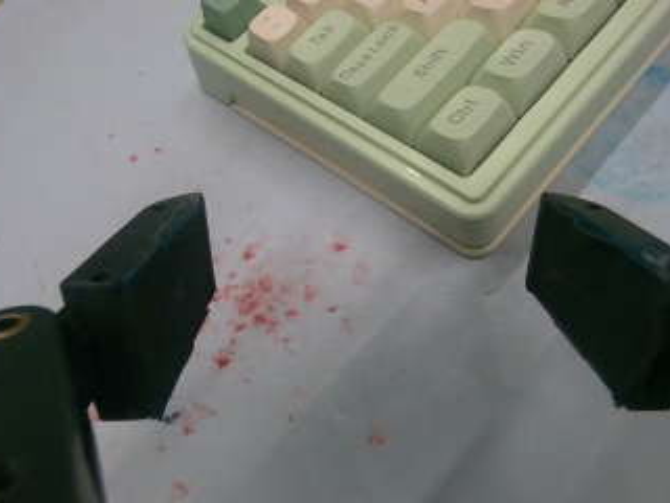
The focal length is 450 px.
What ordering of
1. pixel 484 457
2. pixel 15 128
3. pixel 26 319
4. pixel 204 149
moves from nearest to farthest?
pixel 26 319, pixel 484 457, pixel 204 149, pixel 15 128

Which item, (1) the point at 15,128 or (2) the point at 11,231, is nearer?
(2) the point at 11,231

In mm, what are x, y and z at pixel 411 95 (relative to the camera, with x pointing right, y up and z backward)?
(21, 43, -124)

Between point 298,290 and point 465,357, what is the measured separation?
0.178ft

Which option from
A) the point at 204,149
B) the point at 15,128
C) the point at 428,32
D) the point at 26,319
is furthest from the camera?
the point at 15,128

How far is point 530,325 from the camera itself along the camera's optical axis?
117 mm

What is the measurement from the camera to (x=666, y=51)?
13.9 cm

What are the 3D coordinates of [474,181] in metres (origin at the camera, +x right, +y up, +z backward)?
(0.036, 0.018, -0.116)

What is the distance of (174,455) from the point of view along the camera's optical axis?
0.428 ft

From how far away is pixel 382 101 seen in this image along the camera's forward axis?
0.414 ft

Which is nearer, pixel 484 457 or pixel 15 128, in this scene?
pixel 484 457

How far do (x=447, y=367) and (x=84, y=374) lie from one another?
8.4 cm

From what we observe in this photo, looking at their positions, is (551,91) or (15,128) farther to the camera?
(15,128)

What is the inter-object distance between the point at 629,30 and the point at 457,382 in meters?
0.11

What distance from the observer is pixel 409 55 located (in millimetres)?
135

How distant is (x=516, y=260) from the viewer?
12.5cm

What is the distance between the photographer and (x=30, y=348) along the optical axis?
0.217 feet

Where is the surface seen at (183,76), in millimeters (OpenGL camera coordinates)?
(-71, 82, -215)

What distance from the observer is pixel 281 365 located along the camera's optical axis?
133 millimetres

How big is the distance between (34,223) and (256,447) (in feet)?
0.48

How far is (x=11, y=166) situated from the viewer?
0.735 ft

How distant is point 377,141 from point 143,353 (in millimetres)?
84

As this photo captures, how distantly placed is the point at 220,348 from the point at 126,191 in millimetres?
89
